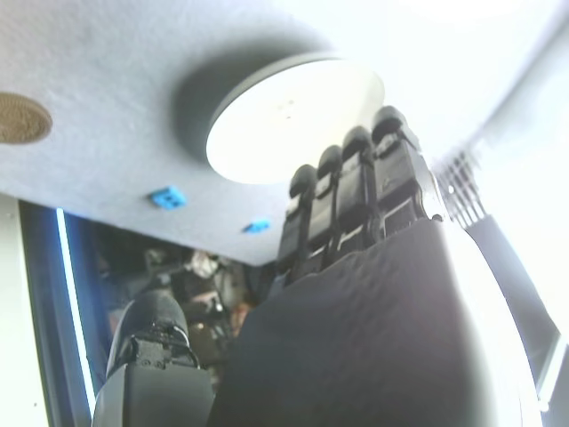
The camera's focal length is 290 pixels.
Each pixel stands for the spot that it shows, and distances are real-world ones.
From the point at [536, 116] to the point at [286, 60] it is 45.1cm.
The estimated depth of the point at [420, 44] from the camera is 28.2cm.
The camera is separated from the point at [531, 205] by 54.1cm.
Of the point at [515, 189] and the point at [461, 86], the camera is closer to the point at [461, 86].
